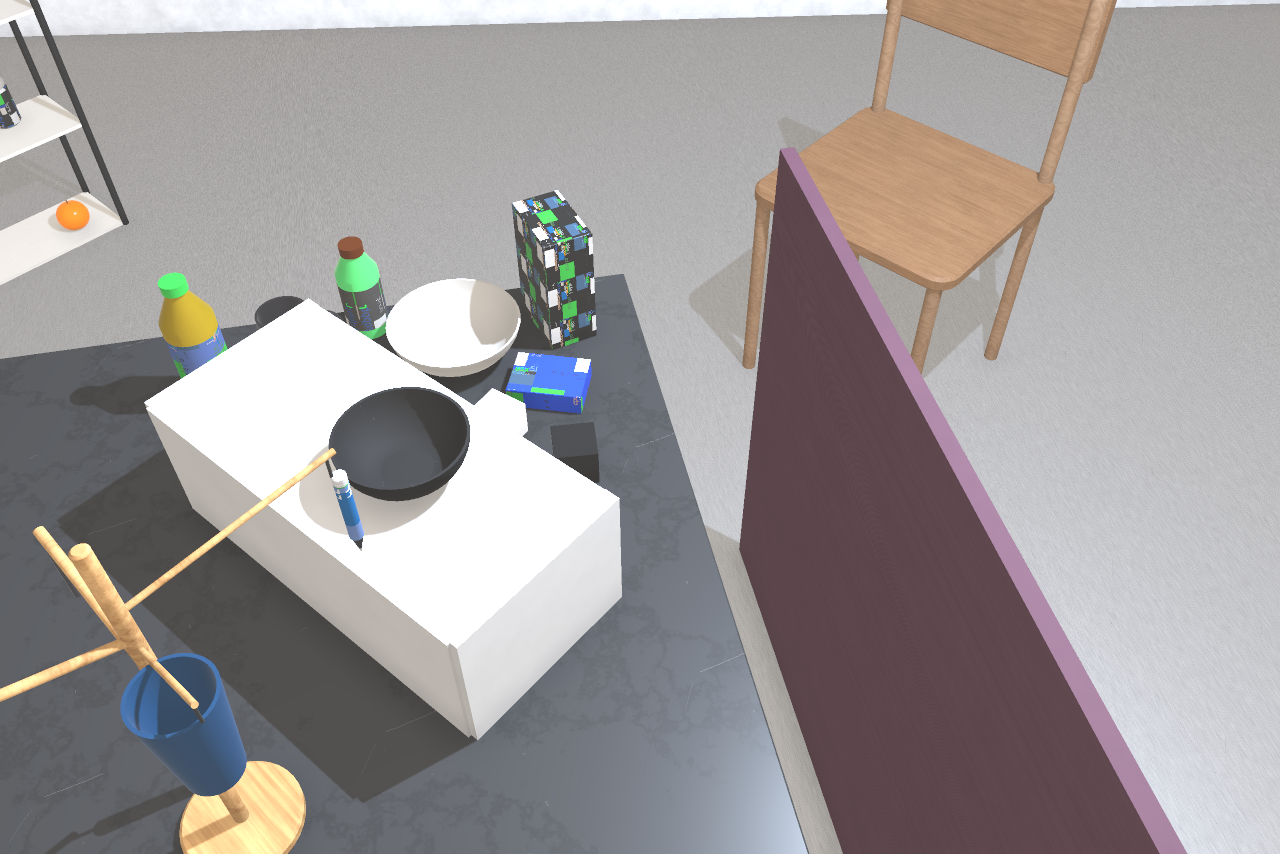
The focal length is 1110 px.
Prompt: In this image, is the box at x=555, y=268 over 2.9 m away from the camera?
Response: no

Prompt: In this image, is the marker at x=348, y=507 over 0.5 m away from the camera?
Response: yes

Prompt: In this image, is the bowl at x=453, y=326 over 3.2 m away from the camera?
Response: no

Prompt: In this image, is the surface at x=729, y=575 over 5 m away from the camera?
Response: no

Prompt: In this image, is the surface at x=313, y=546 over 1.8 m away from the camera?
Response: no

